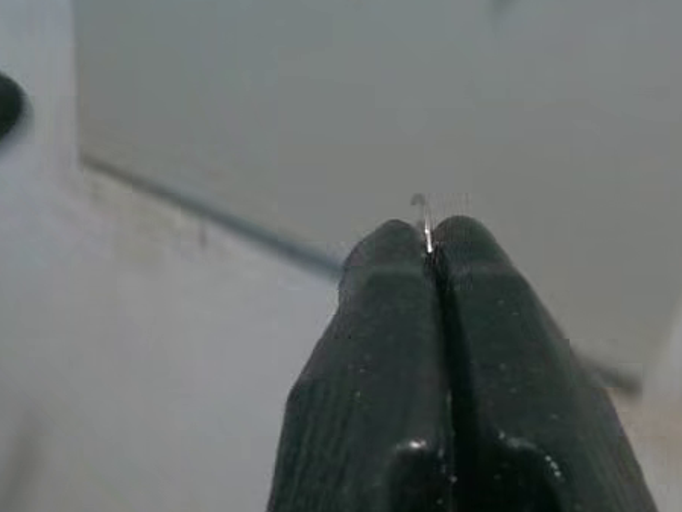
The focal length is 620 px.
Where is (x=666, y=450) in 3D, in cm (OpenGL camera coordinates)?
(11.3, -6.7, -21.3)

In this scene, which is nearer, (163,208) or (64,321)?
(163,208)

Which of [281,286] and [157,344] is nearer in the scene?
[281,286]

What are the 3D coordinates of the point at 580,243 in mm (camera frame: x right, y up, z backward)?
(79, 4, -198)

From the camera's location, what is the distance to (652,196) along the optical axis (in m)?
0.181

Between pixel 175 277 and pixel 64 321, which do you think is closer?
pixel 175 277

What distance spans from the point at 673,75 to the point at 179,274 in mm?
241

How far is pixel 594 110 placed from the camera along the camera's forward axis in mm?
179

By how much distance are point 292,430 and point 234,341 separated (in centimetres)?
26.2

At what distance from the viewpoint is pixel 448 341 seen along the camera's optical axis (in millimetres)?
68

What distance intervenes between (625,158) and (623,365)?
0.073m

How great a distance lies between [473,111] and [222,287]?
6.28 inches

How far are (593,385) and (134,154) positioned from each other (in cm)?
27.8

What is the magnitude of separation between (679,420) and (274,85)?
0.189 metres

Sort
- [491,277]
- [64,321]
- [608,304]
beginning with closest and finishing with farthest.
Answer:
[491,277], [608,304], [64,321]

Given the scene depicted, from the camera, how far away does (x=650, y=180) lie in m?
0.179

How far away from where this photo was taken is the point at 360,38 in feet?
0.696

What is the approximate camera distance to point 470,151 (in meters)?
0.206

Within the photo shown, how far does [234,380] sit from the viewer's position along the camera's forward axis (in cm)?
32.8

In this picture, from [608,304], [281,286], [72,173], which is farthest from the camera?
[72,173]

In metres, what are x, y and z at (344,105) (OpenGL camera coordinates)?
(0.001, 0.056, -0.226)

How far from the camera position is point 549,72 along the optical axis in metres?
0.182

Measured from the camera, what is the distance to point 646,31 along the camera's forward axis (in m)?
0.164
